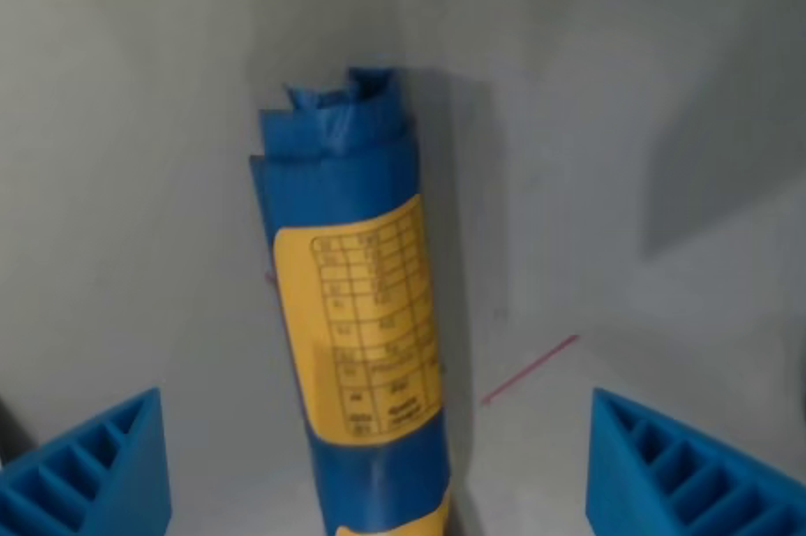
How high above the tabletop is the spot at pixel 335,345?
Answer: About 3.2 centimetres.
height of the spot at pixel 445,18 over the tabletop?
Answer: About 0.0 centimetres.
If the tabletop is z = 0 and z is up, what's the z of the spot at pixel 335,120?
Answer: About 3.1 centimetres.
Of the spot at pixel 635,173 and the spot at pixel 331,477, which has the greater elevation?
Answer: The spot at pixel 331,477.
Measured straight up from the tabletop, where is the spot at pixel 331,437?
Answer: About 2.9 centimetres.
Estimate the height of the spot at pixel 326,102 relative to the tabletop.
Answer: About 2.7 centimetres.
